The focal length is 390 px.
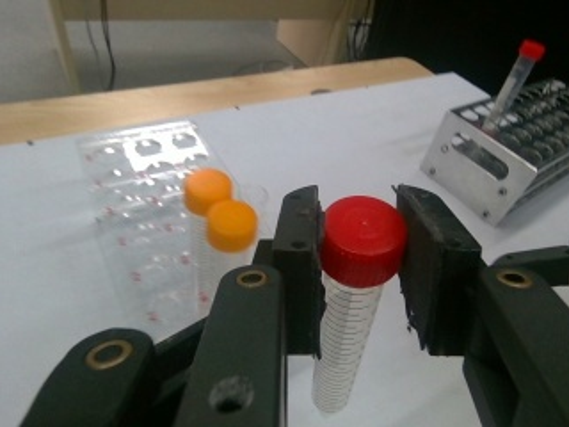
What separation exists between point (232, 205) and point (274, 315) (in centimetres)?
10.5

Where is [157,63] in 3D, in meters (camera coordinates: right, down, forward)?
(-0.605, -0.722, 1.906)

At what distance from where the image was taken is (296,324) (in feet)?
0.269

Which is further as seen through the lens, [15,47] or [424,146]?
[15,47]

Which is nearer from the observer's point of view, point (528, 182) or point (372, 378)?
point (372, 378)

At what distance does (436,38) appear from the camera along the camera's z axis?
1262 millimetres

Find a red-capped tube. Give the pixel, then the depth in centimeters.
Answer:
(351, 301), 10.7 centimeters

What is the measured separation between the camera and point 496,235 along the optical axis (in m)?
0.354

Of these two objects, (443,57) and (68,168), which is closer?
(68,168)

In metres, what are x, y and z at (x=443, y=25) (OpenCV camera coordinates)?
(0.526, -0.621, 1.229)

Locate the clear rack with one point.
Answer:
[132, 191]

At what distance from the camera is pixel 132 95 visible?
18.53 inches

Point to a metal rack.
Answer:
[520,141]

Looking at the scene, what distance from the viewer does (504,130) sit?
0.351 meters

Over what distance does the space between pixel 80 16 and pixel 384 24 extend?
106.3 cm

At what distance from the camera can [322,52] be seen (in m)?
1.965

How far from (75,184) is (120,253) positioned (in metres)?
0.159

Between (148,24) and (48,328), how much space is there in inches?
93.00

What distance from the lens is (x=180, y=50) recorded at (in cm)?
204.8

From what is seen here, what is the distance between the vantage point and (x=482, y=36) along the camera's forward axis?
44.12 inches
